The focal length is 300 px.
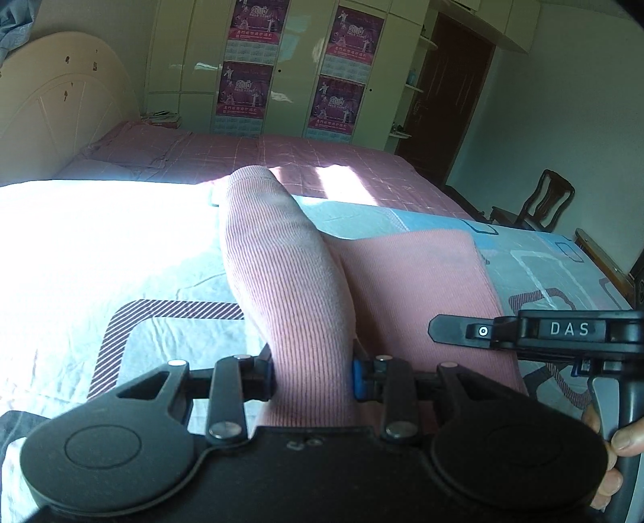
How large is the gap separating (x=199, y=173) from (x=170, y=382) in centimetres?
128.2

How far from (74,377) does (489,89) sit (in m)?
3.977

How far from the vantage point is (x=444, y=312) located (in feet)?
0.637

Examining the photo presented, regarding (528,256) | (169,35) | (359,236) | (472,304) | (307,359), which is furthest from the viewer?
(169,35)

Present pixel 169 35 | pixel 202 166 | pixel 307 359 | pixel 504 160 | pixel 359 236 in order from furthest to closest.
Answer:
1. pixel 504 160
2. pixel 169 35
3. pixel 202 166
4. pixel 359 236
5. pixel 307 359

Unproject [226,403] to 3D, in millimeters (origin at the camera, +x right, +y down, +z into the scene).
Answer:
(-24, 35, 72)

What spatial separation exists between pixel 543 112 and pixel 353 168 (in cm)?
232.3

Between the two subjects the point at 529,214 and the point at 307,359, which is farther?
the point at 529,214

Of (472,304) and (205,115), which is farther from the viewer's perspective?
(205,115)

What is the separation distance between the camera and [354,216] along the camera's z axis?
529 millimetres

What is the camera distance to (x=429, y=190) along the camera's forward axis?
1.383 metres

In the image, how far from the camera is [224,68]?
1.821 m

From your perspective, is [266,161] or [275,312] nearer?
[275,312]

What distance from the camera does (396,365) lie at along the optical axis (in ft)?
0.331

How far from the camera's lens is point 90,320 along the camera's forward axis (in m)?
0.251

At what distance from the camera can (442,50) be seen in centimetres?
225.5

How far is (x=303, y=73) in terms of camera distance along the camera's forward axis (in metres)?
1.957

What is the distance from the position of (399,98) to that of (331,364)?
271.0 centimetres

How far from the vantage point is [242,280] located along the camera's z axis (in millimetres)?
143

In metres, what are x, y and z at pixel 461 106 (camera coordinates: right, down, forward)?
(1.640, -1.884, 2.714)

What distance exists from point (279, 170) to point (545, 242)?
102.2 cm

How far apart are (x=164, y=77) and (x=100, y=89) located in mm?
911

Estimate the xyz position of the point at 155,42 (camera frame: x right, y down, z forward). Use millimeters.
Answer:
(-1218, -1754, 1518)
